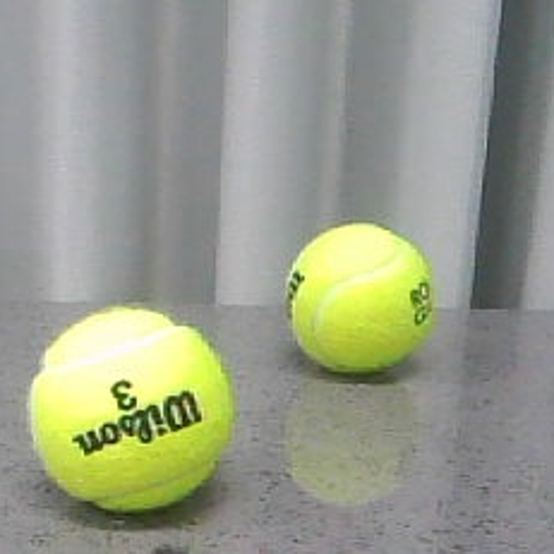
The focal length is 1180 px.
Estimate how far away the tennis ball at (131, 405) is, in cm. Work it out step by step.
Actual size: about 6.4 cm
Edges: (84, 500), (173, 322)
Size in the image = sqrt((173 - 84)^2 + (500 - 322)^2) = 199 px
Distance from the camera = focal length * actual size / size in the image = 1180 * 6.4 / 199 = 37.9 cm
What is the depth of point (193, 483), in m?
0.384
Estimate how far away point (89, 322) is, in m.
0.389
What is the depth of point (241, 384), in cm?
52.9
